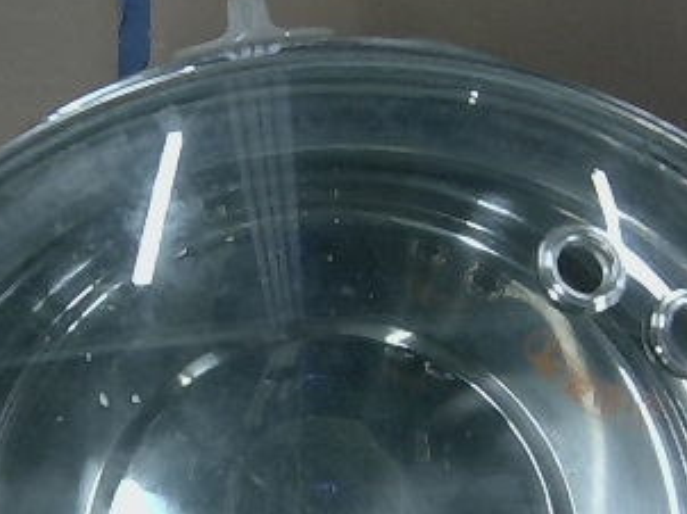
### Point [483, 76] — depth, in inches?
Approx. 7.8 in

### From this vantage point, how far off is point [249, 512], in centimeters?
Approx. 29.5 cm

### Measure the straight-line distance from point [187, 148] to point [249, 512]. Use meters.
Approx. 0.130 m

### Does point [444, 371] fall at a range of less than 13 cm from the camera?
No

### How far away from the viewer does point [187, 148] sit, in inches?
Approx. 8.1 in

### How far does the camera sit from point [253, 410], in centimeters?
Approx. 29.3 cm

